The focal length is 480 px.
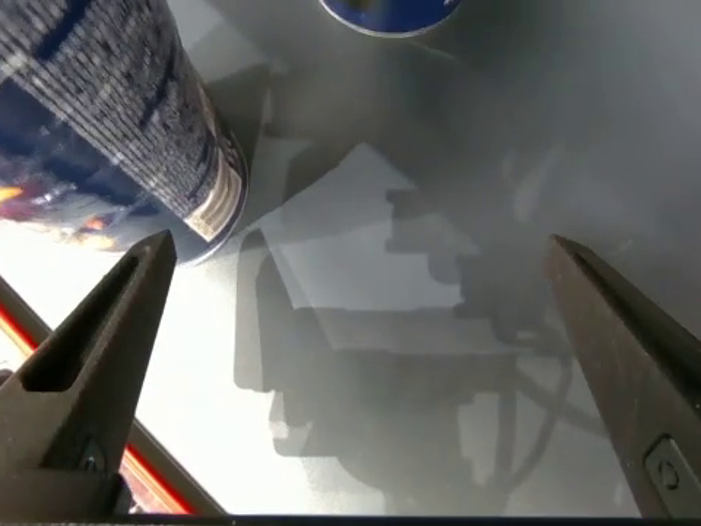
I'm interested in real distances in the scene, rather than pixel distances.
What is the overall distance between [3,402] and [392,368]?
0.146 meters

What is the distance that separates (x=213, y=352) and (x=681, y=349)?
6.06 inches

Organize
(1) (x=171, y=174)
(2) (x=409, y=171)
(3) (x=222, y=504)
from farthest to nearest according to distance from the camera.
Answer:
(2) (x=409, y=171) → (3) (x=222, y=504) → (1) (x=171, y=174)

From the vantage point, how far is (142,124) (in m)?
0.097

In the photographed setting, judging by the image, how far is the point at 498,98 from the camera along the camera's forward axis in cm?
22.5

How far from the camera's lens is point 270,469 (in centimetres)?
18.4

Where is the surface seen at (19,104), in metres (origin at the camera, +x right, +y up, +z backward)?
(-0.051, 0.025, -0.071)

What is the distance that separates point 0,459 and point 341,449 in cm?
14.1

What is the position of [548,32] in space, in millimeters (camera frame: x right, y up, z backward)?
(95, 112, -234)

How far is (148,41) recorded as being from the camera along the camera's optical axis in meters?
0.087

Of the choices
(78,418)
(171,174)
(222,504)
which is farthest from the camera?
(222,504)

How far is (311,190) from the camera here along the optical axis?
0.207m

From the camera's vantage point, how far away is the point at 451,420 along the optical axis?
19.6 cm

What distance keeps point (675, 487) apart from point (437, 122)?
173 millimetres

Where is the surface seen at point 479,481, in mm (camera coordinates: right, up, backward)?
(51, -88, -193)

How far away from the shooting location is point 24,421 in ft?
0.224

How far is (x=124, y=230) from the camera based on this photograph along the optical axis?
13.0cm

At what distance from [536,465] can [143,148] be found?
0.188 m

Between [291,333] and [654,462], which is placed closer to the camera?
[654,462]

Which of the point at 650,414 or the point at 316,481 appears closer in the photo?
the point at 650,414

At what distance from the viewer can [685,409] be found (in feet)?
0.251

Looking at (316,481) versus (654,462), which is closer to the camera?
(654,462)
